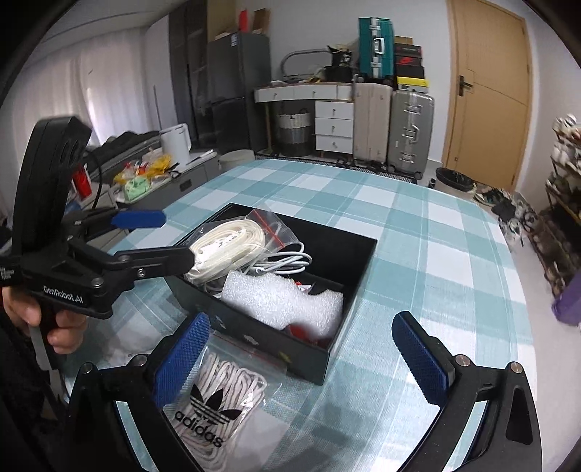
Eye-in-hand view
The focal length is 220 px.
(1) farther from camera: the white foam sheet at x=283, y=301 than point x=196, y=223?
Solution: no
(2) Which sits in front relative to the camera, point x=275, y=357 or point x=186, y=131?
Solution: point x=275, y=357
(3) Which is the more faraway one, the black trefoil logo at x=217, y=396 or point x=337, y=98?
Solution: point x=337, y=98
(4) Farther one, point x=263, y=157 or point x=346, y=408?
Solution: point x=263, y=157
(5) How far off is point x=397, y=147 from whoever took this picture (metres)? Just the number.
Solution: 1.531
